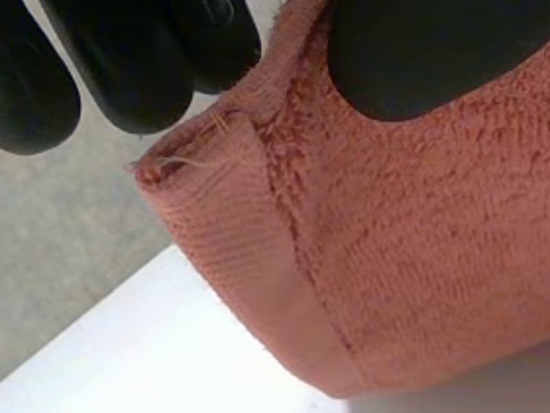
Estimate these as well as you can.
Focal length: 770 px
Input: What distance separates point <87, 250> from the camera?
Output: 0.719 m.
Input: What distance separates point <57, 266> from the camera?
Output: 0.713 m.
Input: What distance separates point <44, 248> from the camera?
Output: 0.707 m.
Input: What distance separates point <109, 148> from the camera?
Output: 0.707 m.
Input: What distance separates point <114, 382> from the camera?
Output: 0.563 m.
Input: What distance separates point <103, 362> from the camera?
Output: 0.597 m.
